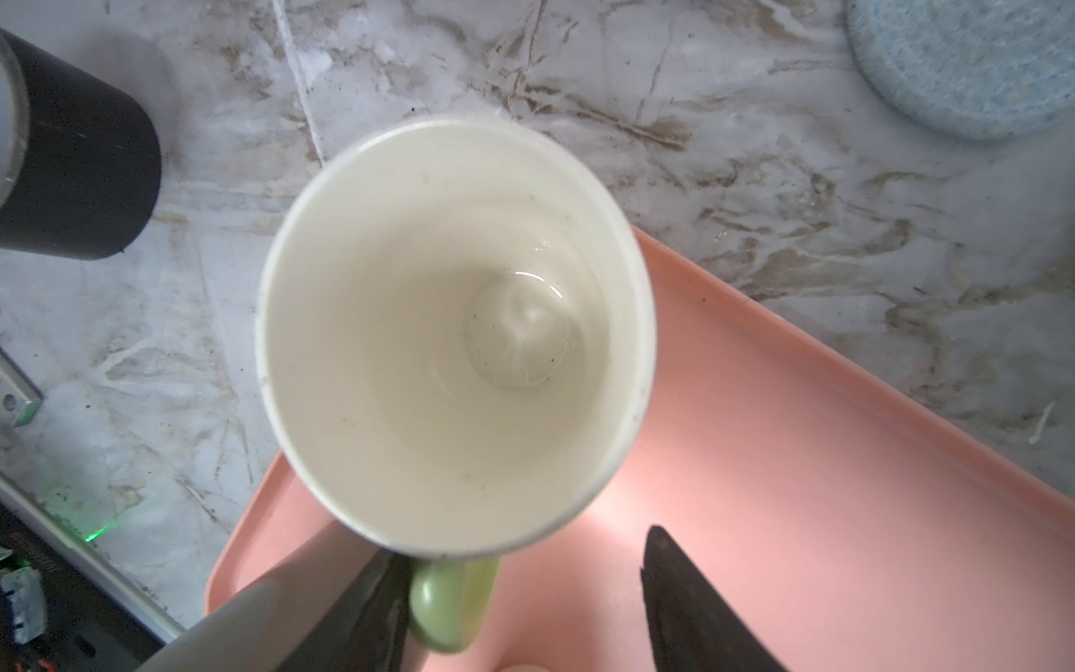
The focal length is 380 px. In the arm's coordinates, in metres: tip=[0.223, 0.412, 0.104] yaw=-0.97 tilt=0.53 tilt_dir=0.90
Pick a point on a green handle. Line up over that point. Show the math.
Green handle: at (434, 605)
Going straight down, the gripper lands at: (555, 453)
Error right in the picture: about -0.017 m
Error up in the picture: about -0.005 m
Picture right, in the arm's axes = (cos(yaw), sin(yaw)) = (cos(-0.97), sin(-0.97)) = (0.565, -0.825)
Picture up, in the arm's axes = (-sin(yaw), cos(yaw)) = (0.825, 0.565)
Move = error right * picture right + error up * picture up = -0.017 * (0.565, -0.825) + (-0.005) * (0.825, 0.565) = (-0.014, 0.011) m
Goal = tip + move = (0.223, 0.412) + (-0.014, 0.011) = (0.209, 0.423) m
Distance to move = sqrt((-0.014)^2 + 0.011^2) = 0.018 m
Lined up before the move (within 0.02 m)? 0.018 < 0.02, so yes
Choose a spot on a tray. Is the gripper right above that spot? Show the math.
Tray: at (882, 547)
Going straight down, the gripper lands at: (555, 453)
Error right in the picture: about 0.137 m
Error up in the picture: about -0.031 m
Picture right, in the arm's axes = (cos(yaw), sin(yaw)) = (cos(-0.97), sin(-0.97)) = (0.565, -0.825)
Picture up, in the arm's axes = (-sin(yaw), cos(yaw)) = (0.825, 0.565)
Move = error right * picture right + error up * picture up = 0.137 * (0.565, -0.825) + (-0.031) * (0.825, 0.565) = (0.052, -0.131) m
Goal = tip + move = (0.223, 0.412) + (0.052, -0.131) = (0.275, 0.281) m
Distance to move = sqrt(0.052^2 + (-0.131)^2) = 0.141 m
Lined up (within 0.02 m)? 0.141 >= 0.02, so no
